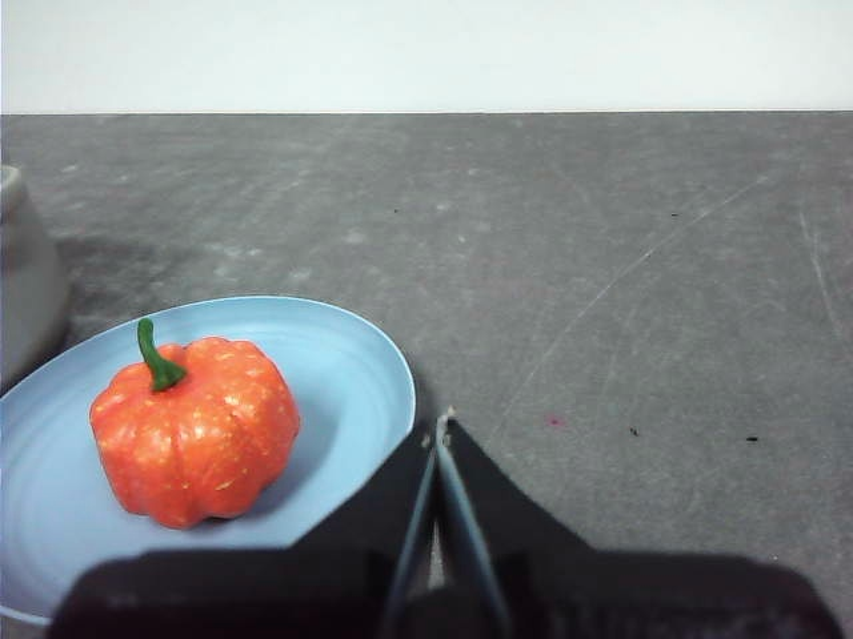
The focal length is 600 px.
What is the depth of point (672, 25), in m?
0.654
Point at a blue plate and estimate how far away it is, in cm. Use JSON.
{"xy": [340, 360], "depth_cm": 33.4}
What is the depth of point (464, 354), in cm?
34.4
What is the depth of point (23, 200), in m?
0.271
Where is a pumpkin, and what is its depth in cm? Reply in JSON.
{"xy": [195, 429], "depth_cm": 22.8}
